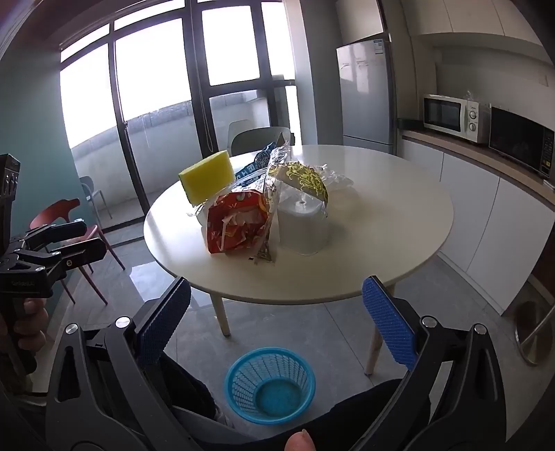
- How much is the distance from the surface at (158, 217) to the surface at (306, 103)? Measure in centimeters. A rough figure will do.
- 177 centimeters.
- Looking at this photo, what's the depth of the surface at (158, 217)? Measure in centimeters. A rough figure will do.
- 43 centimeters.
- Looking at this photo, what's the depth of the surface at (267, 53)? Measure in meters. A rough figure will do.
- 1.67 meters.
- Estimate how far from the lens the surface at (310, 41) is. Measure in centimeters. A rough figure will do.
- 132 centimeters.
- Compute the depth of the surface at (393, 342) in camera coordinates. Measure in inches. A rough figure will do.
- 3 inches.
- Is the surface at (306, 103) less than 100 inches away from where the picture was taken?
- Yep.
